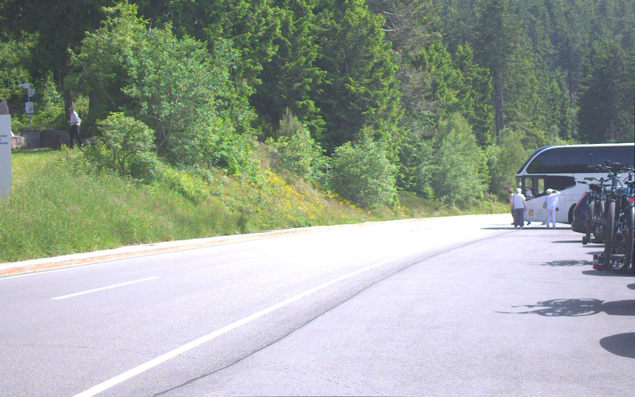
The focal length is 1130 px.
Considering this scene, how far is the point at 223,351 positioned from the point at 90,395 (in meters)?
2.12

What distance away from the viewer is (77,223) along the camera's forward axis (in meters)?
31.0

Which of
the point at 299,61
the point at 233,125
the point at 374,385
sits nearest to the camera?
the point at 374,385

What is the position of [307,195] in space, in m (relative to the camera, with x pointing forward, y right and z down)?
(56.25, -0.40, 0.05)

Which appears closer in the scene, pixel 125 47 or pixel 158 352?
pixel 158 352

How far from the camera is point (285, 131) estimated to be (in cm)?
6409

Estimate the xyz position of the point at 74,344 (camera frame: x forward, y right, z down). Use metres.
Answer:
(10.87, -2.31, 1.43)

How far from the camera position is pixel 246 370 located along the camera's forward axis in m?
9.07

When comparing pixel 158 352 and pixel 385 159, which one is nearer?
pixel 158 352

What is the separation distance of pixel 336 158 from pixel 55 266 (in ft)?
149

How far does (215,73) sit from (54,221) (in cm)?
1856

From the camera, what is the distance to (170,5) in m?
55.3

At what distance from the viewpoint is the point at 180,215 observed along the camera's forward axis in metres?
38.9

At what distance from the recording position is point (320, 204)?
2268 inches

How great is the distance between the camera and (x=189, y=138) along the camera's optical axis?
4671cm

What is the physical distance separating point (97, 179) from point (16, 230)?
9.92 meters

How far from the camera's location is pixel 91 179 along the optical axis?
37442mm

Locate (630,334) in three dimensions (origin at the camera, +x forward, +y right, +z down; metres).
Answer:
(11.04, 3.07, 1.36)

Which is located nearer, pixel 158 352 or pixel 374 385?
pixel 374 385

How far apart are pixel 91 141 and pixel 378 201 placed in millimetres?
23985

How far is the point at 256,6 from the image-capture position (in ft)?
183

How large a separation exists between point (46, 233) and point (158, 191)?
11250 mm

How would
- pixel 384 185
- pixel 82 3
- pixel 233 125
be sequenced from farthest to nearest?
pixel 384 185 → pixel 82 3 → pixel 233 125
